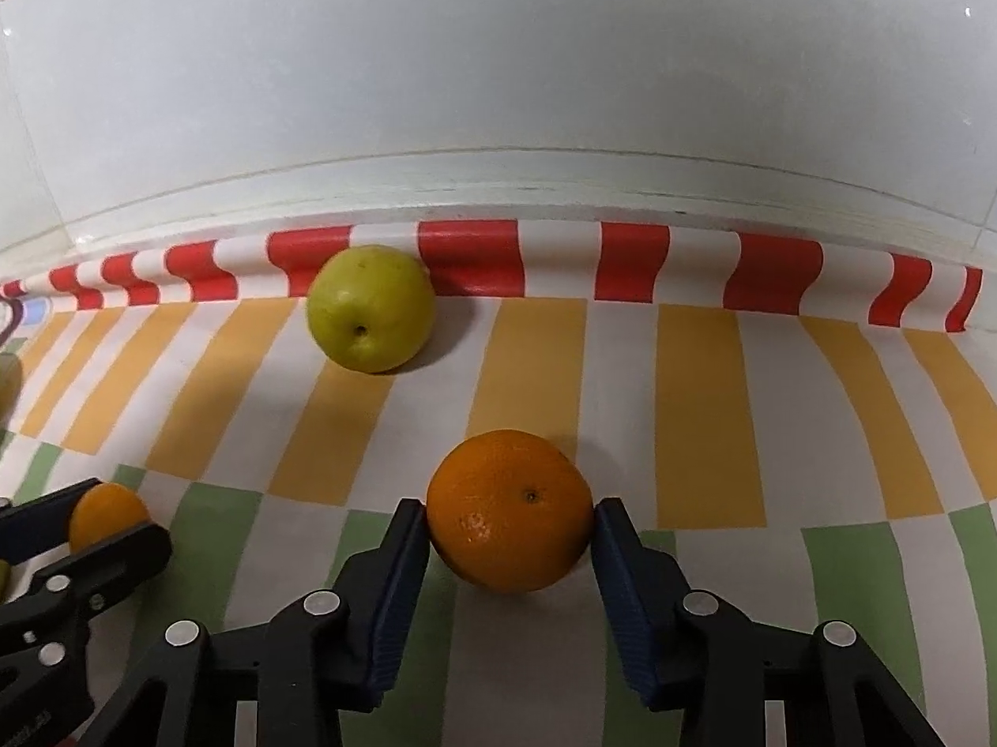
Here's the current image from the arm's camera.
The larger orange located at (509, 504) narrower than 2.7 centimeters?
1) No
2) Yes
1) No

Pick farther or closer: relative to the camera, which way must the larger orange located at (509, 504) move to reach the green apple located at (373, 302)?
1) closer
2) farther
2) farther

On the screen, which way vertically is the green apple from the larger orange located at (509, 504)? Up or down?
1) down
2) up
2) up

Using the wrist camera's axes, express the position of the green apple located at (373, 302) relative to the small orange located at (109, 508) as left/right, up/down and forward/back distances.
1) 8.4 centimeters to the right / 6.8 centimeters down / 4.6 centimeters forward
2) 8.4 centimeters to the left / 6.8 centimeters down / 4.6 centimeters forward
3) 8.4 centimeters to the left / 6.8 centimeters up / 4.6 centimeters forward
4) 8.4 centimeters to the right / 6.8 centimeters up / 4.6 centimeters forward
4) 8.4 centimeters to the right / 6.8 centimeters up / 4.6 centimeters forward

